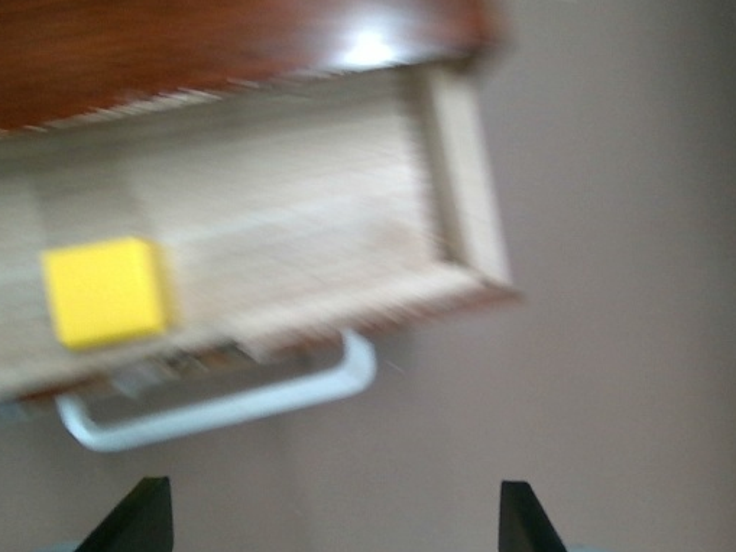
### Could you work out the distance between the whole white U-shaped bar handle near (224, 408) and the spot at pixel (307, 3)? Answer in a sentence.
The actual distance between the whole white U-shaped bar handle near (224, 408) and the spot at pixel (307, 3) is close to 21.3 cm.

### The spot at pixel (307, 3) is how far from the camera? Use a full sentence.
The distance from the camera to the spot at pixel (307, 3) comes out to 26.1 cm.

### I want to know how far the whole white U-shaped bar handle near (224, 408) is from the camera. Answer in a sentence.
The depth at the whole white U-shaped bar handle near (224, 408) is 31.2 cm.

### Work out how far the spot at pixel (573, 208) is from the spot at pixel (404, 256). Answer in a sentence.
The Euclidean distance from the spot at pixel (573, 208) to the spot at pixel (404, 256) measures 22.3 cm.

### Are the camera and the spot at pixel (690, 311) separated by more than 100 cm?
no

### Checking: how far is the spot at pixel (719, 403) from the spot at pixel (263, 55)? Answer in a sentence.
The estimated distance from the spot at pixel (263, 55) to the spot at pixel (719, 403) is 51.1 cm.

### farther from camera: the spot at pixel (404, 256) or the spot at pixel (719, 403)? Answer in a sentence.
Between the spot at pixel (404, 256) and the spot at pixel (719, 403), the more distant from the lens is the spot at pixel (719, 403).

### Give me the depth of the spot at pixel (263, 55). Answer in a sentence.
The estimated depth of the spot at pixel (263, 55) from the camera is 25.8 cm.

